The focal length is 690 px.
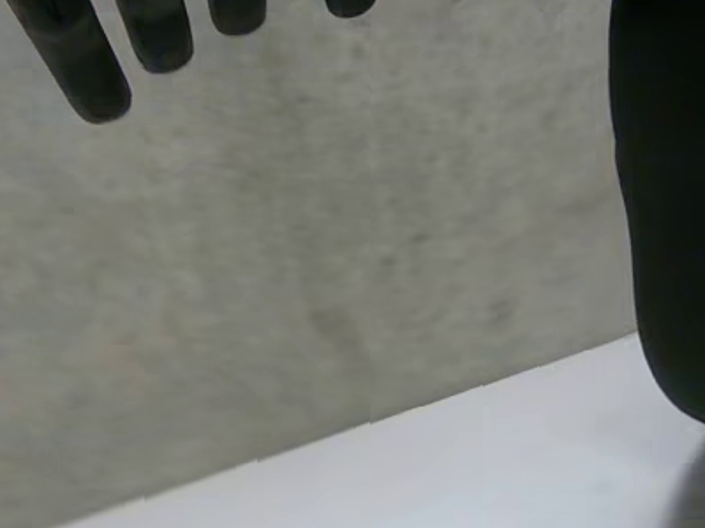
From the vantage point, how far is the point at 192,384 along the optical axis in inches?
24.70

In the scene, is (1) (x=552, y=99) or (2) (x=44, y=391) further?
(1) (x=552, y=99)

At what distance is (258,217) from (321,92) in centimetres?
13.1

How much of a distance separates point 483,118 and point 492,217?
0.332 feet

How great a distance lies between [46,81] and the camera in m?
0.572

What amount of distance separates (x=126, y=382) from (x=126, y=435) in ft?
0.155

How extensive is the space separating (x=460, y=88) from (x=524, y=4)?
11.6cm

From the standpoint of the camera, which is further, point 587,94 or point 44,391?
point 587,94

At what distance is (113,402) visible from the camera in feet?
1.988

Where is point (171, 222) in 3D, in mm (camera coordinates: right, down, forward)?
(-158, -36, 611)

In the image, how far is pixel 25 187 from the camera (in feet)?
1.876

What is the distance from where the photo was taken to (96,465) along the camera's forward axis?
60.5 centimetres

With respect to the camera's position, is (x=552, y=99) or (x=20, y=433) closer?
(x=20, y=433)

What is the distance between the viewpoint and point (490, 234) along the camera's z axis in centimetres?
71.5

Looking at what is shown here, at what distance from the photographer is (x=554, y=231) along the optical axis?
74.0cm

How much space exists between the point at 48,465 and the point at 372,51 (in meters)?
0.472

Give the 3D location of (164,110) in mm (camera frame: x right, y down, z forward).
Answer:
(-162, -133, 603)

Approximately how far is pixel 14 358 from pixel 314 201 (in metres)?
0.290

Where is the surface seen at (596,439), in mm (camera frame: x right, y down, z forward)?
(209, 151, 585)

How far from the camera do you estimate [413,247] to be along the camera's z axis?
688mm

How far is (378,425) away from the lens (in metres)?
0.676
